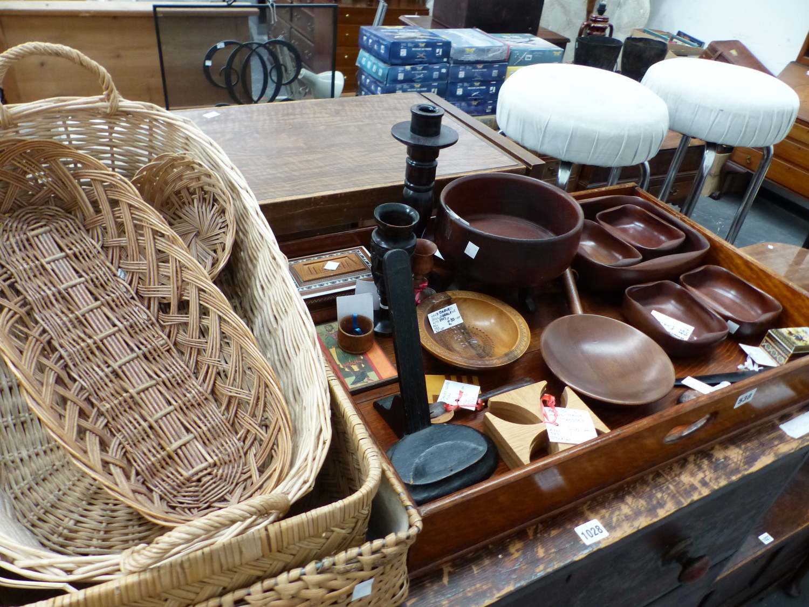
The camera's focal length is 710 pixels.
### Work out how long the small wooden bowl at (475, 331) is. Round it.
Roughly 17 centimetres.

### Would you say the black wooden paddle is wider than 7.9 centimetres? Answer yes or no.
Yes.

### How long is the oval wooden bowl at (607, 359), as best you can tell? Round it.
Roughly 21 centimetres.

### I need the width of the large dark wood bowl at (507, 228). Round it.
Roughly 23 centimetres.

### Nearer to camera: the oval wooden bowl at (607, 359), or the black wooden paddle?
The black wooden paddle.

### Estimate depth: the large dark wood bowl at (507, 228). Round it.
Roughly 119 centimetres.

